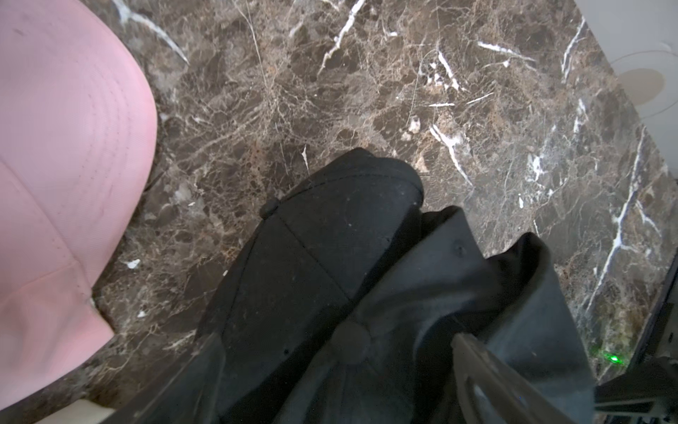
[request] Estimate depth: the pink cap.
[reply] approx. 132 mm
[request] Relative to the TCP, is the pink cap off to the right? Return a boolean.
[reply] false
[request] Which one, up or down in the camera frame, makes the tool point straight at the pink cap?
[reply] up
